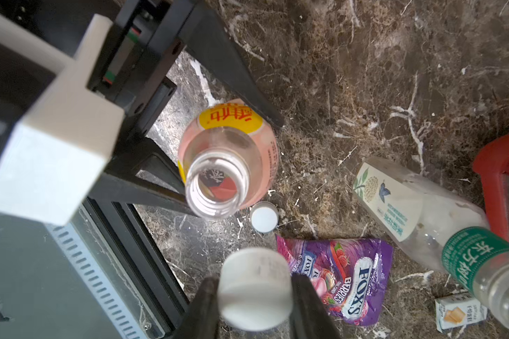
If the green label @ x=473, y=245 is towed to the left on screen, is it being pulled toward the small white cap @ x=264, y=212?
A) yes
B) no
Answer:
A
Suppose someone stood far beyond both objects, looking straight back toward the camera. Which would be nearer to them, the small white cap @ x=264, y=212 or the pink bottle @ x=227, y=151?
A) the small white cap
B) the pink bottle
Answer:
A
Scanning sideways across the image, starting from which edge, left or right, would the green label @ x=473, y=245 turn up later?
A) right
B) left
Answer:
B
